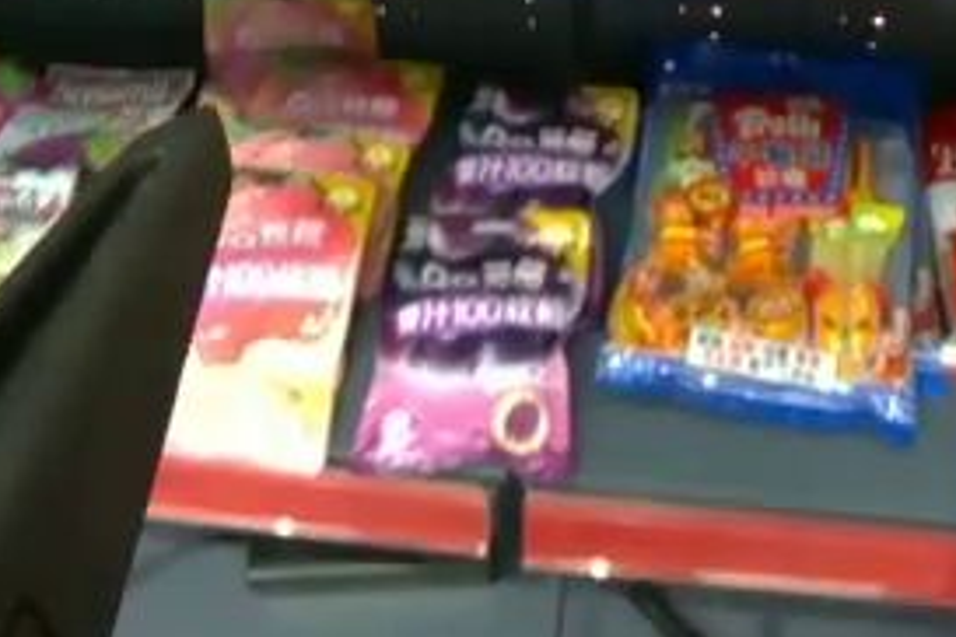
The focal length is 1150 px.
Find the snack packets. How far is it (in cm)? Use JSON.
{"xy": [754, 239], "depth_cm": 59.8}
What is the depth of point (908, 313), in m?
0.581
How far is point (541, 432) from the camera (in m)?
0.560
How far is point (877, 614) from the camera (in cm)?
89.1
